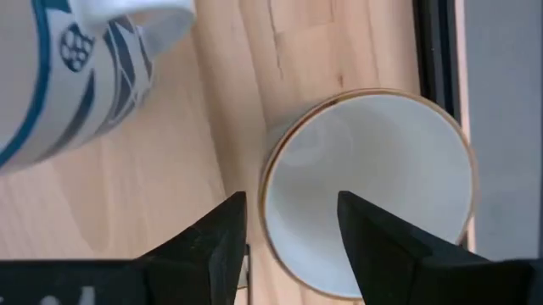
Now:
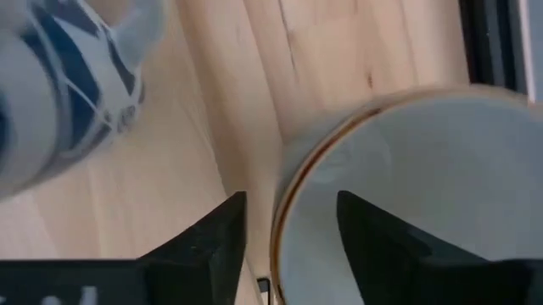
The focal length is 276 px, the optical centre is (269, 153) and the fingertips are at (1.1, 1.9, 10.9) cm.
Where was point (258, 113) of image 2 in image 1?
[247, 101]
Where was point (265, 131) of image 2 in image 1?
[253, 118]
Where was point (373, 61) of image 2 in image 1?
[343, 64]
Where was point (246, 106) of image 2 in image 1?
[237, 95]
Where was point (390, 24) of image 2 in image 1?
[359, 34]
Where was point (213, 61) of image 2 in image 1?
[211, 54]
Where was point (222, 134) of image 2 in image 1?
[217, 117]
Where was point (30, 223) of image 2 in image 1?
[51, 189]
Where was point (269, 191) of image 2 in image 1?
[255, 170]
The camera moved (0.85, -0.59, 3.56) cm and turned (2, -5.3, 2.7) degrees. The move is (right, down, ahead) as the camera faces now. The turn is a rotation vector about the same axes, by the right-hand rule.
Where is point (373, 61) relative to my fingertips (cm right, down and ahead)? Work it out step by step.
Match in image 1: (343, 64)
Lens distortion: small
Without the rotation = (343, 64) rotated by (-2, 5.3, -2.7) degrees = (366, 68)
Shift in x = 366 - 373 = -7 px, too small to triangulate
Depth by eye ≈ 18.6 cm
Right of the camera = (x - centre x) × depth / focal length = (373 - 269) × 18.6 / 276 = 7.0 cm
Down from the camera = (y - centre y) × depth / focal length = (61 - 153) × 18.6 / 276 = -6.2 cm
Offset = (right, down, depth) - fingertips = (7.0, -6.2, 18.6) - (1.1, 1.9, 10.9) = (5.9, -8.1, 7.7) cm
Would the fingertips close on that exact spot? no
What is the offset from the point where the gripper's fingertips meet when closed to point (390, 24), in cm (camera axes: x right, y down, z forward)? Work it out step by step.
Match in image 1: (359, 34)
Lens distortion: small
Without the rotation = (359, 34) rotated by (-2, 5.3, -2.7) degrees = (381, 37)
Shift in y = 37 - 24 = 13 px
Pixels from centre = 37 - 153 = -116 px
Depth = (focal length × move down - pixels from centre × move ahead) / shift = (276 × (-0.59) - (-116) × 3.56) / 13 = (-162.84 - (-412.96)) / 13 = 250.12 / 13 = 19.2 cm
Right of the camera ≈ 8.6 cm
Down from the camera ≈ -9.2 cm
Offset = (right, down, depth) - fingertips = (8.6, -9.2, 19.2) - (1.1, 1.9, 10.9) = (7.5, -11.1, 8.3) cm
Would the fingertips close on that exact spot? no
